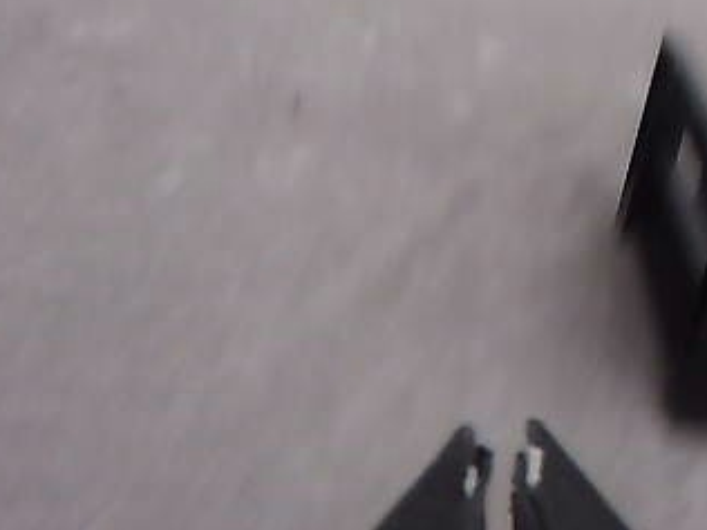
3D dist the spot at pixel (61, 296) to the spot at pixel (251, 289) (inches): 2.3
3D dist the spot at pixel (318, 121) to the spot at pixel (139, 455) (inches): 8.1
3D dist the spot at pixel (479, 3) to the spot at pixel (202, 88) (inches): 7.9
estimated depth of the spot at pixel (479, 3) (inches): 23.4
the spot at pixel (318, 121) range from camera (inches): 17.9
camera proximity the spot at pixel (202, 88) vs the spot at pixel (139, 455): spot at pixel (139, 455)
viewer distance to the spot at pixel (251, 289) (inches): 13.9
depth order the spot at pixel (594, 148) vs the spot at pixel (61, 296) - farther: spot at pixel (594, 148)
